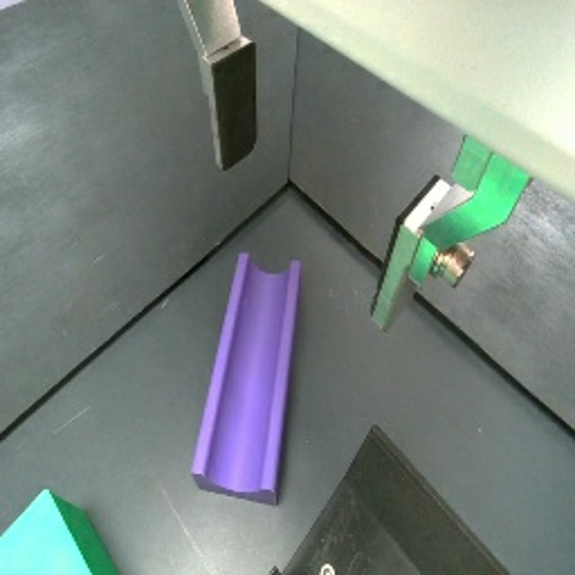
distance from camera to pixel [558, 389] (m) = 0.28
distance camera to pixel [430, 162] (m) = 0.33
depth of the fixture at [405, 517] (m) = 0.24
